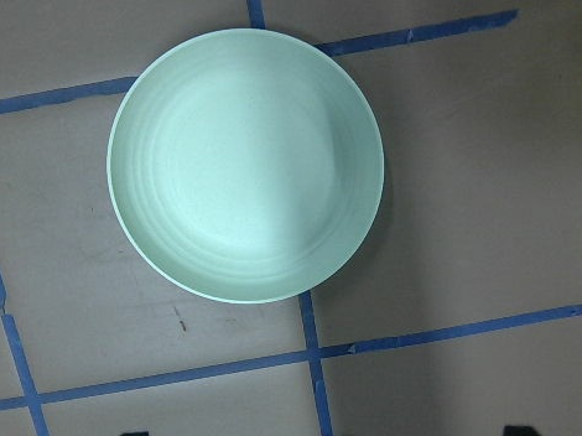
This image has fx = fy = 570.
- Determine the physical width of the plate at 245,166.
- 19.9 cm
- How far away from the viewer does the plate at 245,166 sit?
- 43.5 cm
